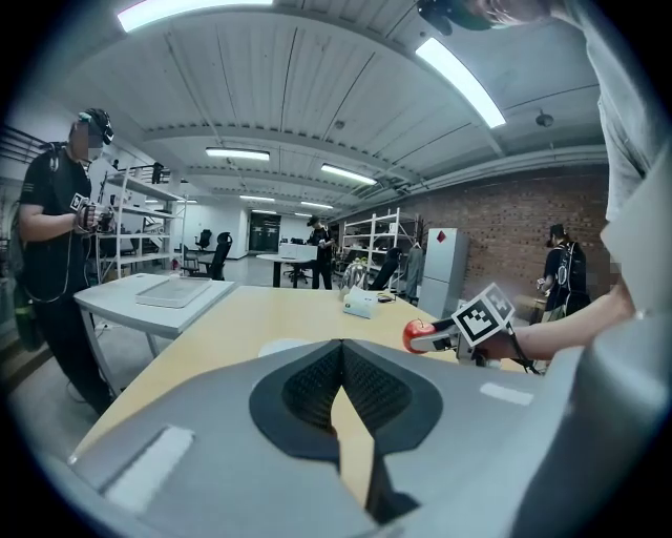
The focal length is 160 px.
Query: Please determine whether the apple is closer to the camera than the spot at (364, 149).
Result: yes
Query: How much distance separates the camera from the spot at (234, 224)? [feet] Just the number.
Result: 15.5
